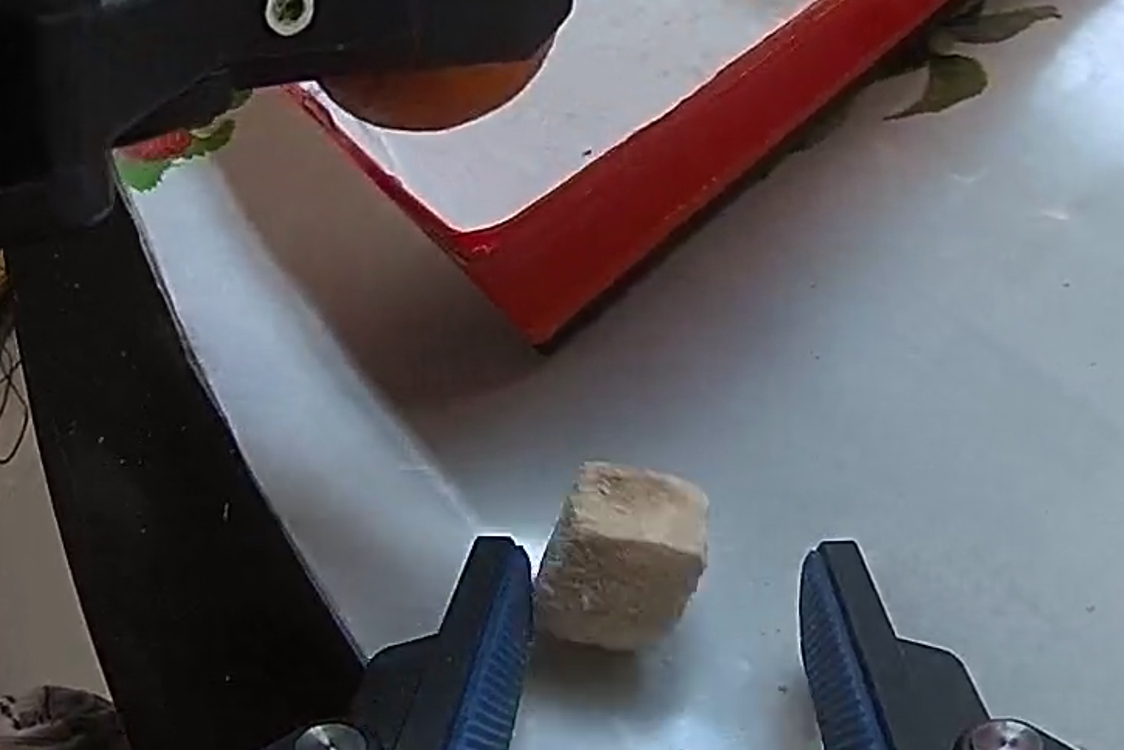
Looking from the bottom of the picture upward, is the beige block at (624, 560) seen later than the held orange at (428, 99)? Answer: No.
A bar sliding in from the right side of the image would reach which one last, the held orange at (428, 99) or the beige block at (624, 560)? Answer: The held orange.
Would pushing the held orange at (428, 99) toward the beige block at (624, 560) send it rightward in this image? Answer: Yes.
